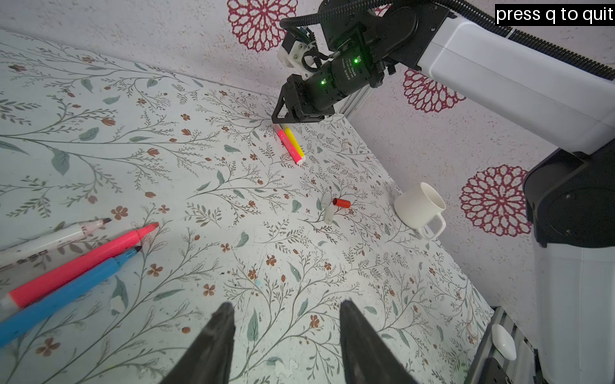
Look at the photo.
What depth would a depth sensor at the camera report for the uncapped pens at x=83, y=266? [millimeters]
203 millimetres.

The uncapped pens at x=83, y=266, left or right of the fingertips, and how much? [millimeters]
Left by 192 millimetres.

